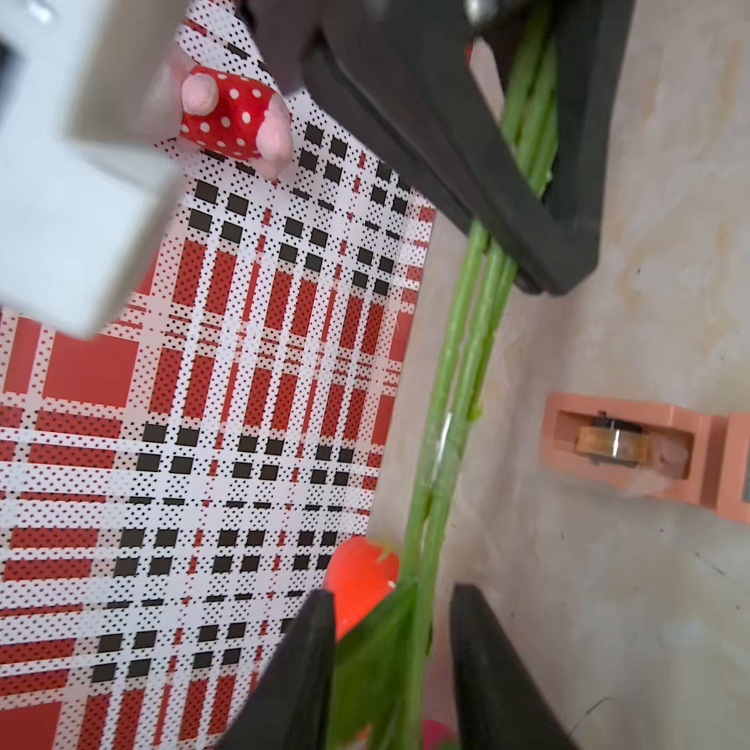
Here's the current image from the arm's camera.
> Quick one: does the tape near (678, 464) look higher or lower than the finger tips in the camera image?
higher
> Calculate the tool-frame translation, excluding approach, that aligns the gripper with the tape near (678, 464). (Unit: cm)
right: 15.0 cm, then down: 5.1 cm
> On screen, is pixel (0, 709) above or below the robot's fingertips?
below
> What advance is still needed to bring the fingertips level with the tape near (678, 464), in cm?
11.3 cm
